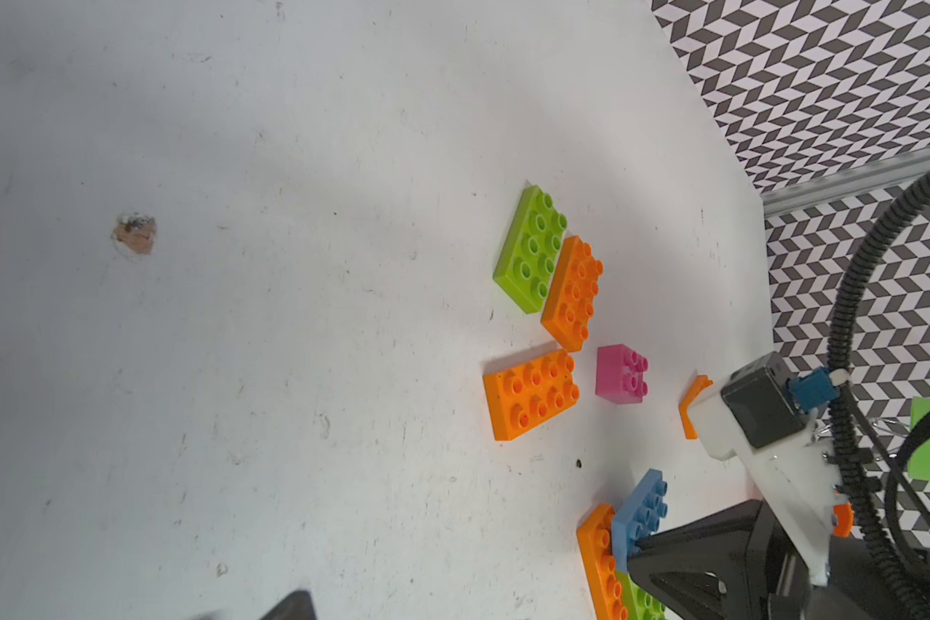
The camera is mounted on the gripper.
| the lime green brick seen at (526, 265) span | 6.7 cm. |
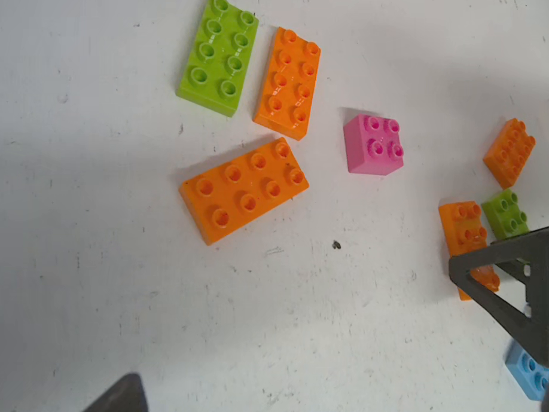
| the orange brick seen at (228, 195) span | 6.4 cm. |
